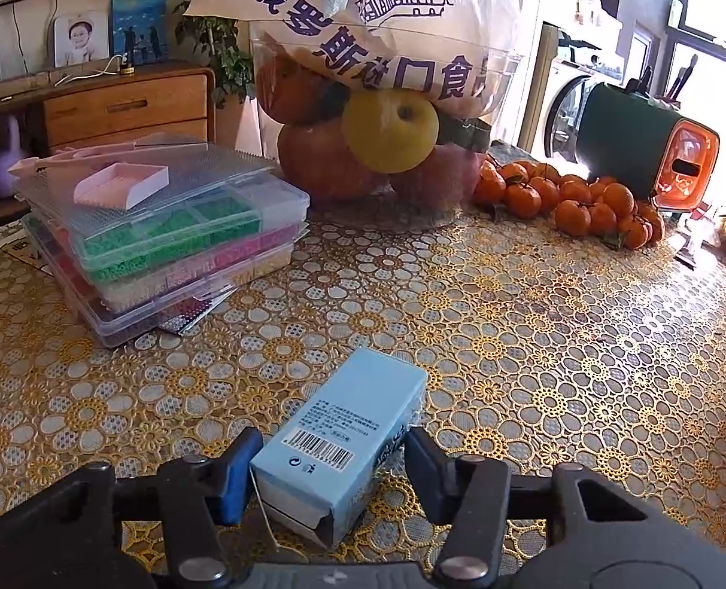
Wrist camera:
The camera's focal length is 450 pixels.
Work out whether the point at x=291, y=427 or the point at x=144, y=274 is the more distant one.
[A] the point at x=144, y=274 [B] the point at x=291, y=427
A

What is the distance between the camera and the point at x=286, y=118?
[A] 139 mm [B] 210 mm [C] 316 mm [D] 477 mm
C

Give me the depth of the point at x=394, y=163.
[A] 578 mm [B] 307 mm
B

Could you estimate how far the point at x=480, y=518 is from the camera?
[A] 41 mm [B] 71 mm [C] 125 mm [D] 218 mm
B

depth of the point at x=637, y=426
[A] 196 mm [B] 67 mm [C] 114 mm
A

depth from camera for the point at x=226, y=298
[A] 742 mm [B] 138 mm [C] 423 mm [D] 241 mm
D

